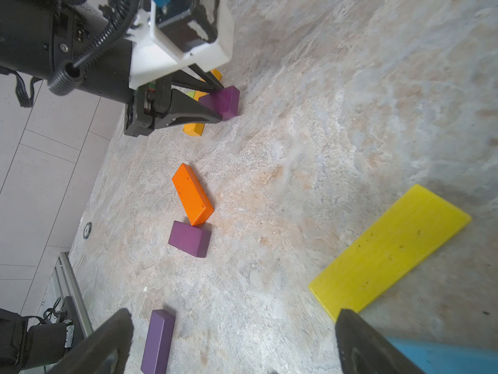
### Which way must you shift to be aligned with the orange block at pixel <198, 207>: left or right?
Left.

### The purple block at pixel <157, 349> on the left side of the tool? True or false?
True.

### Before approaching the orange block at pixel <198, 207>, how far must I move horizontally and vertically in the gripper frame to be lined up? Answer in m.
Left 0.044 m / down 0.033 m.

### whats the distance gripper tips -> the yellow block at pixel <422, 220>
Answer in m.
~0.117 m.

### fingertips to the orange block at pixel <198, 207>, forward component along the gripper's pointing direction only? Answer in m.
~0.156 m.

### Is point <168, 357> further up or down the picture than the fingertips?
Down.

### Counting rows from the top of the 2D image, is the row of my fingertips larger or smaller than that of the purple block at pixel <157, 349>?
Smaller.

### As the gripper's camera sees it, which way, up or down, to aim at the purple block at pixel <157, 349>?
Down.

